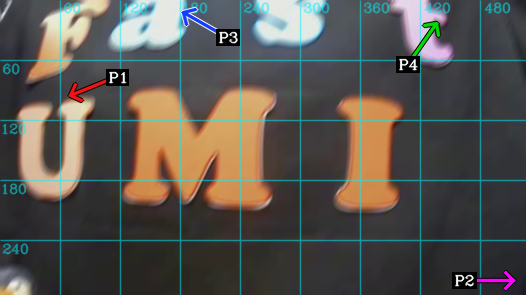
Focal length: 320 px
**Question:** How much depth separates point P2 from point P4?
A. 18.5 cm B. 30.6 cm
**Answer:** A

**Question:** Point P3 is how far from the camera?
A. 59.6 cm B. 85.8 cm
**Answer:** B

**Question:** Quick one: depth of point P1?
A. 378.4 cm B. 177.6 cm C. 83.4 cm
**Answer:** C

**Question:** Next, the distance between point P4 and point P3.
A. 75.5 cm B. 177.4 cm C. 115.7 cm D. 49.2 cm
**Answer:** A

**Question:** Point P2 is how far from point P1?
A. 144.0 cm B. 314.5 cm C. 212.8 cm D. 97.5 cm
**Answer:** A

